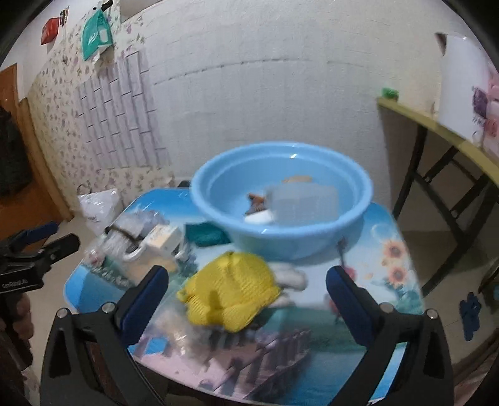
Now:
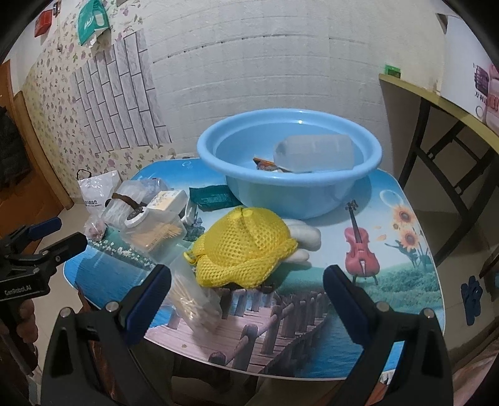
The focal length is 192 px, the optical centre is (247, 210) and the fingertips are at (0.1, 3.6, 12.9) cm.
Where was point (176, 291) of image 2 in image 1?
[170, 324]
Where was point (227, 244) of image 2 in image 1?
[215, 289]
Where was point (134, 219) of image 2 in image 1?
[131, 254]
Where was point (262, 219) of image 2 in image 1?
[248, 268]
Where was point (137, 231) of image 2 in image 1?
[134, 264]
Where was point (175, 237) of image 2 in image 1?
[170, 273]
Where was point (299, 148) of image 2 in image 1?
[284, 205]
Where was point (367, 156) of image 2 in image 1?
[358, 199]
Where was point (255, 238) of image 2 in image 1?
[240, 286]
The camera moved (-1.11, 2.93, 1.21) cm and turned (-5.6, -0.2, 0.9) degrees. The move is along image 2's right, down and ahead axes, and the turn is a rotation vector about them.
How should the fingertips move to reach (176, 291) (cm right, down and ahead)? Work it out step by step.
Match in image 1: (170, 324)
Lens distortion: too large to triangulate
Estimated depth ~ 15.5 cm
Right of the camera ~ -6.5 cm
Down from the camera ~ 7.3 cm
From the fingertips = (right, down, depth) - fingertips = (-6.5, 7.3, 15.5) - (0.1, 3.6, 12.9) = (-6.6, 3.7, 2.6) cm
Between the fingers? no
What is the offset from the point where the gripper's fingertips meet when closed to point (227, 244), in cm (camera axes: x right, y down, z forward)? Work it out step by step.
Match in image 1: (215, 289)
Lens distortion: too large to triangulate
Estimated depth ~ 15.9 cm
Right of the camera = (x - centre x) * depth / focal length = (227 - 247) * 15.9 / 192 = -1.7 cm
Down from the camera = (y - centre y) * depth / focal length = (244 - 210) * 15.9 / 192 = 2.8 cm
From the fingertips = (right, down, depth) - fingertips = (-1.7, 2.8, 15.9) - (0.1, 3.6, 12.9) = (-1.8, -0.8, 3.0) cm
Between the fingers? no
